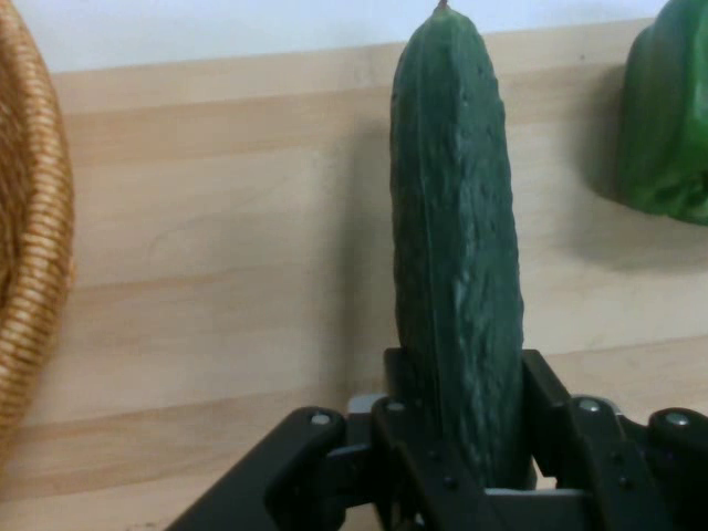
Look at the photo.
Depth order question: does the green bell pepper at [668, 112] come after the long dark green cucumber at [456, 254] going away from the camera? Yes
camera distance: the board at [221, 278] less than the wicker basket at [28, 231]? No
What is the distance between the camera and the spot at [271, 269]? Close to 10.1 inches.
Is the spot at [553, 357] nearer to the camera than the spot at [64, 198], or the other way round? That's the spot at [64, 198].
How far is the green bell pepper at [668, 112] to the spot at [120, 403]? Just about 8.5 inches.
Camera distance of the spot at [120, 403]? It's roughly 9.4 inches from the lens.
